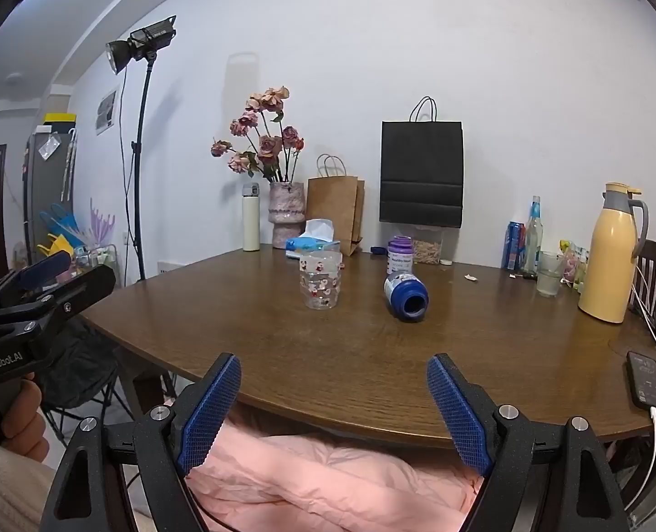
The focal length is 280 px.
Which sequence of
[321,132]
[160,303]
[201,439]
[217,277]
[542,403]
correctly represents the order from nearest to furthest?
[201,439] < [542,403] < [160,303] < [217,277] < [321,132]

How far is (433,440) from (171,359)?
0.982 ft

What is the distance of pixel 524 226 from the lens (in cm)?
77.5

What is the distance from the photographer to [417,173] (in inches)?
29.99

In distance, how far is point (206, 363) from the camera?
0.291 m

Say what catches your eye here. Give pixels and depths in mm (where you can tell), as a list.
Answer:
- phone [647,382]
- cup [321,282]: 440 mm

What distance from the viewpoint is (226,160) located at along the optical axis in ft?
3.646

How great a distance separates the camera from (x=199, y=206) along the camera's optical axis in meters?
1.210

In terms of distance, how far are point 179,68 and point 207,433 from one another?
5.708 ft

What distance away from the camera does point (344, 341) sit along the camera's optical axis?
359 mm

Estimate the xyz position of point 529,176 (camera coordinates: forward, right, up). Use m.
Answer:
(0.738, 0.683, 0.315)

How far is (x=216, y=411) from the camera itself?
8.0 centimetres

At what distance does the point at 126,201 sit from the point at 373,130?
142.6cm

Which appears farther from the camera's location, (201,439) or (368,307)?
(368,307)

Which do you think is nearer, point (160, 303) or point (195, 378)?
point (195, 378)

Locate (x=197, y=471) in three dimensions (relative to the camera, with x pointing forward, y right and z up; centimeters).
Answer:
(20.8, -13.8, -21.1)

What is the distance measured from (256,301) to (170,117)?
51.96 inches

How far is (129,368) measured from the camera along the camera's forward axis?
1.429ft
